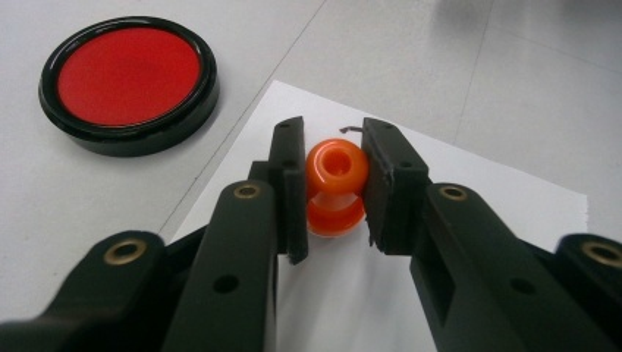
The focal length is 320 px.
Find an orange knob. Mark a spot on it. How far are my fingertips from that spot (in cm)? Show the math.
Where the fingertips would meet: pixel (325, 162), depth ≈ 10.8 cm
Orange knob: pixel (338, 166), depth ≈ 9.9 cm
Ahead = object depth − fingertip depth = 9.9 − 10.8 = -0.9 cm
Right of the fingertips ≈ 0.4 cm
Down from the fingertips ≈ 0.2 cm
Total distance = √(ahead² + right² + down²) = √((-0.9)² + 0.4² + 0.2²) = 1.0 cm
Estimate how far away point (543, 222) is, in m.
0.131
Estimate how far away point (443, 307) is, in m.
0.066
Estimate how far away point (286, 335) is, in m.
0.103
